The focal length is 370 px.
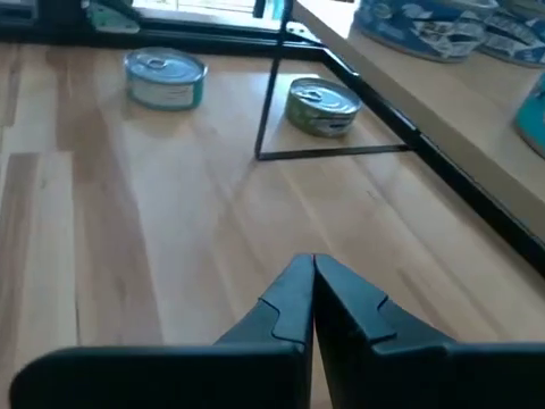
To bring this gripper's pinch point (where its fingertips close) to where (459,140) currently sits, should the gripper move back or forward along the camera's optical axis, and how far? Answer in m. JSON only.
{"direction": "forward", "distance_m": 0.045}

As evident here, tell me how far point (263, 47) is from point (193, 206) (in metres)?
0.359

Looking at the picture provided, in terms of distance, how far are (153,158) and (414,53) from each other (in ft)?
0.750

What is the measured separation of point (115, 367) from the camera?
0.115 feet

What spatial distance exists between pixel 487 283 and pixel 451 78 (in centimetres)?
18.4

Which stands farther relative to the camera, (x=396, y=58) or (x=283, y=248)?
(x=283, y=248)

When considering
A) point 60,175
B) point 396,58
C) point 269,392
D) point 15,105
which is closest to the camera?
point 269,392

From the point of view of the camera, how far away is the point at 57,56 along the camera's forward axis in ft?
1.418

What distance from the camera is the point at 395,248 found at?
310mm

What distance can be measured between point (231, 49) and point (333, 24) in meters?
0.340

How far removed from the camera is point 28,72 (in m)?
0.394

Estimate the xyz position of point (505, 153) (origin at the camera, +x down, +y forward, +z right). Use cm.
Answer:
(-2.1, 14.8, 9.6)

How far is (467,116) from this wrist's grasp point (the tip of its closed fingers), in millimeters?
115

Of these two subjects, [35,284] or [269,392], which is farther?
[35,284]

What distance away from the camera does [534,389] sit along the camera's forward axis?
35 mm

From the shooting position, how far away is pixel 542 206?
0.416 ft

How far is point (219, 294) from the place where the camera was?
24.2 cm

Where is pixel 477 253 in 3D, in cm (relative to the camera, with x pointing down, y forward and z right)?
(4.5, 32.7, 18.5)

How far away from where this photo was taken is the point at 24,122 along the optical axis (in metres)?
0.332

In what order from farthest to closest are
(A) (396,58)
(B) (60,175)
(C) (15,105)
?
(C) (15,105) > (B) (60,175) > (A) (396,58)

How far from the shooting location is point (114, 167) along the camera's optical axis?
312 millimetres

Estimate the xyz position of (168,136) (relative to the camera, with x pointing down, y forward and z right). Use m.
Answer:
(-0.066, 0.361, -0.101)

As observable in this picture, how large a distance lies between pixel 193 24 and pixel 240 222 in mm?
389

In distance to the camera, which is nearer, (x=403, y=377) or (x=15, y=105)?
(x=403, y=377)

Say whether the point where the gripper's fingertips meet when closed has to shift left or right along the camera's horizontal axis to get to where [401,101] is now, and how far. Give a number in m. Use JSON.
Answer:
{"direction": "right", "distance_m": 0.050}

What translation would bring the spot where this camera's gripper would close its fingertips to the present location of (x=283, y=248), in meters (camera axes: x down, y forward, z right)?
(0.015, 0.175, -0.005)

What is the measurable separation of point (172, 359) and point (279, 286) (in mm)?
47
